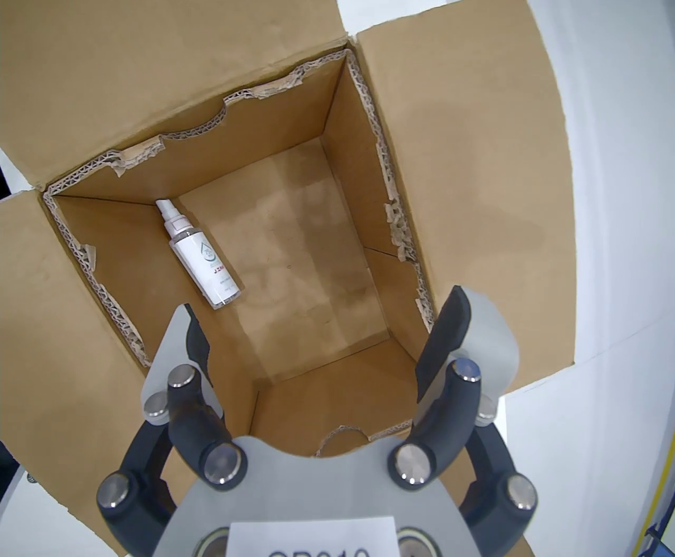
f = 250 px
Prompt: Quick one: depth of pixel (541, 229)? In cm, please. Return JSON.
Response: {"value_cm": 19.5}

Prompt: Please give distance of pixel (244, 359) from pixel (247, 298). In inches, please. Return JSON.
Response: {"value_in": 3.5}

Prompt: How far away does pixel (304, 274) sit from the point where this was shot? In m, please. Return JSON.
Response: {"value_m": 0.346}

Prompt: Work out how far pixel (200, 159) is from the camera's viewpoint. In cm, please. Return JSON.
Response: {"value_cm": 22.7}

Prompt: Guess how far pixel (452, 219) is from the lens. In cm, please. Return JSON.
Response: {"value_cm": 19.0}

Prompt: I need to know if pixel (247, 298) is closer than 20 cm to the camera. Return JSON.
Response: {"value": false}

